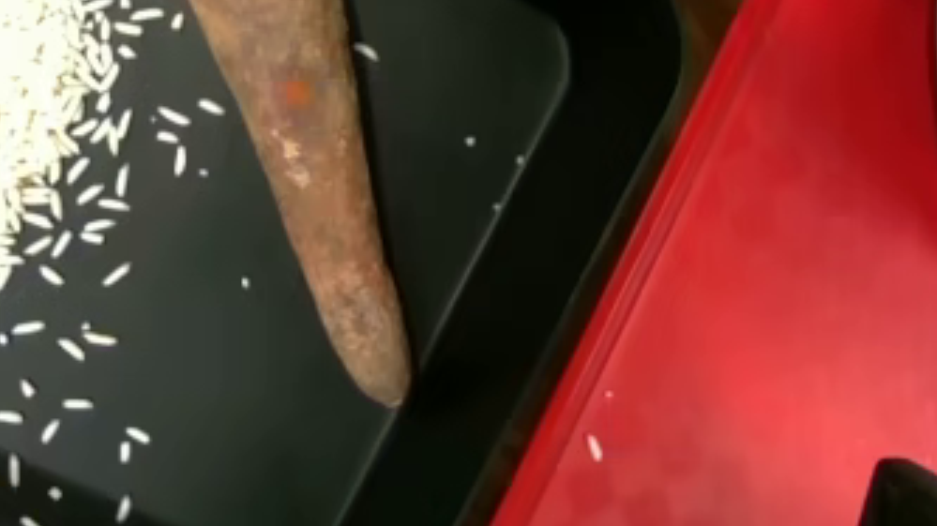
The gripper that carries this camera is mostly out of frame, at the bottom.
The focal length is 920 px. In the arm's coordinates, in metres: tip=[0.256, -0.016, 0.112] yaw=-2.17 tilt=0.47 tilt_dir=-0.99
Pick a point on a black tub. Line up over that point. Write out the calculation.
Black tub: at (299, 490)
Going straight down, the gripper lands at: (323, 326)
Offset right in the picture ≈ -0.004 m
Offset up in the picture ≈ -0.042 m
Picture right, in the arm's axes = (cos(yaw), sin(yaw)) = (cos(-2.17), sin(-2.17)) = (-0.564, -0.826)
Picture up, in the arm's axes = (-sin(yaw), cos(yaw)) = (0.826, -0.564)
Move = offset right × picture right + offset up × picture up = -0.004 × (-0.564, -0.826) + (-0.042) × (0.826, -0.564) = (-0.032, 0.027) m
New position = tip + move = (0.256, -0.016) + (-0.032, 0.027) = (0.224, 0.011) m
Length of the move = √((-0.032)² + 0.027²) = 0.042 m
Lined up before moving (within 0.02 m)? 0.042 ≥ 0.02, so no
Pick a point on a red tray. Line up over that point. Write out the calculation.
Red tray: at (825, 336)
Going straight down, the gripper lands at: (323, 326)
Offset right in the picture ≈ 0.135 m
Offset up in the picture ≈ -0.007 m
Picture right, in the arm's axes = (cos(yaw), sin(yaw)) = (cos(-2.17), sin(-2.17)) = (-0.564, -0.826)
Picture up, in the arm's axes = (-sin(yaw), cos(yaw)) = (0.826, -0.564)
Move = offset right × picture right + offset up × picture up = 0.135 × (-0.564, -0.826) + (-0.007) × (0.826, -0.564) = (-0.082, -0.108) m
New position = tip + move = (0.256, -0.016) + (-0.082, -0.108) = (0.174, -0.124) m
Length of the move = √((-0.082)² + (-0.108)²) = 0.136 m
Lined up before moving (within 0.02 m)? 0.136 ≥ 0.02, so no
